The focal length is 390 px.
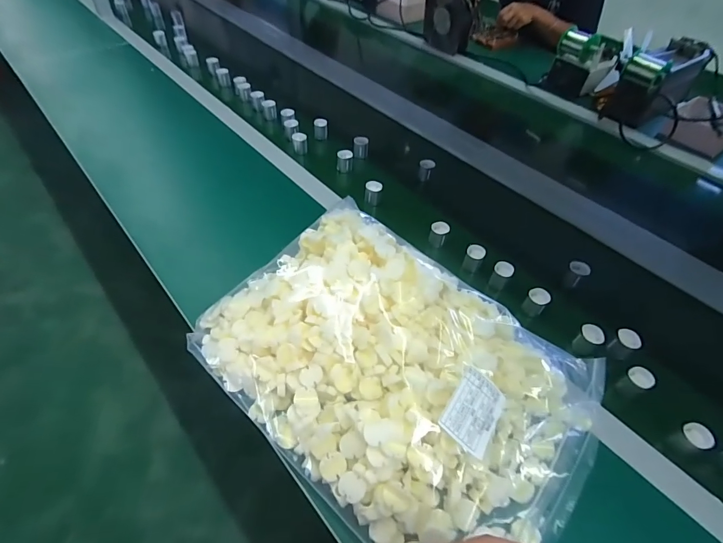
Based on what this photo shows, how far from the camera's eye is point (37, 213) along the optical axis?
1.652 metres

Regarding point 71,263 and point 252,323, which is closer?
point 252,323

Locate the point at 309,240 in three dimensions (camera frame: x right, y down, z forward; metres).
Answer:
(-0.074, -0.044, 0.554)

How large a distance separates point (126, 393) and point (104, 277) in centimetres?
53.1

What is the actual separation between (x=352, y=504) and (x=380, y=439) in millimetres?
69

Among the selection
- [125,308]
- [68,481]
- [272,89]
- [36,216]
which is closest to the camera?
[68,481]

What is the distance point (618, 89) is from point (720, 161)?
0.337m

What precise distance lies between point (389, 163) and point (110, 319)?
1.197 m

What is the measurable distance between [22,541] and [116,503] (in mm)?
217

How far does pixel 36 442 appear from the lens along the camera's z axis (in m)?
1.132

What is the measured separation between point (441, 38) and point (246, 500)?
4.926ft

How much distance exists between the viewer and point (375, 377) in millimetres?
445

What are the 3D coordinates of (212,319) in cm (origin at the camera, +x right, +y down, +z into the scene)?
(-19.3, 6.1, 49.9)

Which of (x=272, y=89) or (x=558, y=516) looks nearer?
(x=558, y=516)

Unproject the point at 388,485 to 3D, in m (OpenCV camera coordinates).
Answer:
(0.027, 0.212, 0.383)

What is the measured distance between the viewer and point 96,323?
4.718 ft

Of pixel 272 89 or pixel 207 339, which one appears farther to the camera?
pixel 272 89

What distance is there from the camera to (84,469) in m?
1.084

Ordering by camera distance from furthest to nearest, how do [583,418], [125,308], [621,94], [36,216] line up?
[36,216] > [125,308] > [621,94] > [583,418]

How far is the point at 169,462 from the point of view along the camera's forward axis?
107.7 cm

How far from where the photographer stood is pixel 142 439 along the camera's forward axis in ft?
3.715

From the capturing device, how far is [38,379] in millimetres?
1266

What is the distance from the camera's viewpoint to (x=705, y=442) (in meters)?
0.444
